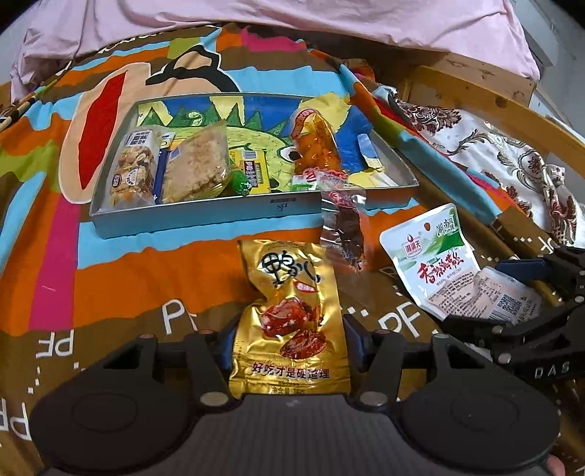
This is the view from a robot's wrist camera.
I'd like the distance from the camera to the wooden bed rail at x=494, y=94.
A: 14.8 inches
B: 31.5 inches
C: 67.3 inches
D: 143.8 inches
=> A
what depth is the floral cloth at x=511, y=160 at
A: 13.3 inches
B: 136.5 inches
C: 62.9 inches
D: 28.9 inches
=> A
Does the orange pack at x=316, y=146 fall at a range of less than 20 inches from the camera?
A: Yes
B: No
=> A
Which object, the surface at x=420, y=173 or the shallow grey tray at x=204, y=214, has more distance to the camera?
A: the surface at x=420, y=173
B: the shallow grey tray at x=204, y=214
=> A
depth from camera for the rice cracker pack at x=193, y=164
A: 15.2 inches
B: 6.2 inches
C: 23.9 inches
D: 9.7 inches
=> D
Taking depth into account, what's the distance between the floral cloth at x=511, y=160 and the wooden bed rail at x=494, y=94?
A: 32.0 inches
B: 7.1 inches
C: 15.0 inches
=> B
